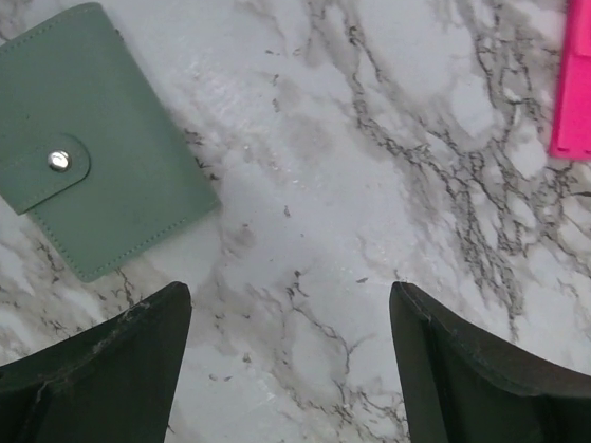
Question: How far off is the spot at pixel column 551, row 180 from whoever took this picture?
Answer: That's 25.6 centimeters.

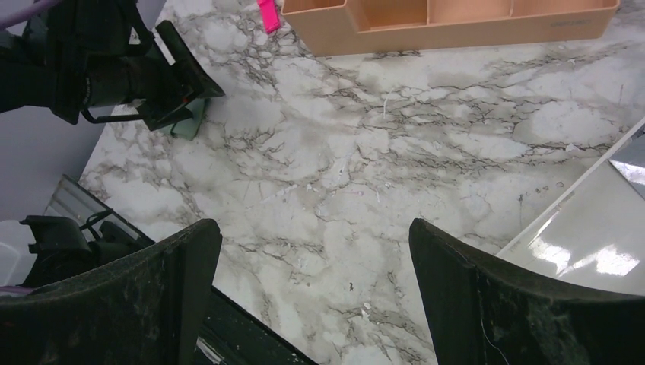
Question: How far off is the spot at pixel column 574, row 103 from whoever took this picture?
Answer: That's 31.7 centimeters.

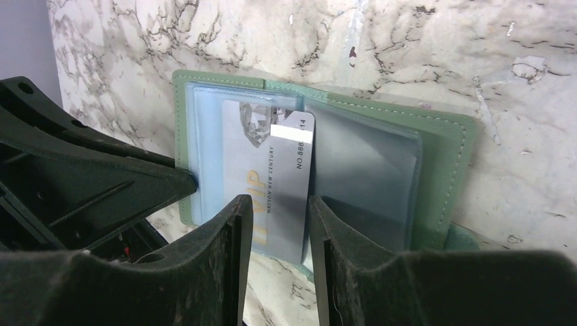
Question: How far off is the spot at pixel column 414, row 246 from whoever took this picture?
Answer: That's 12.3 centimeters.

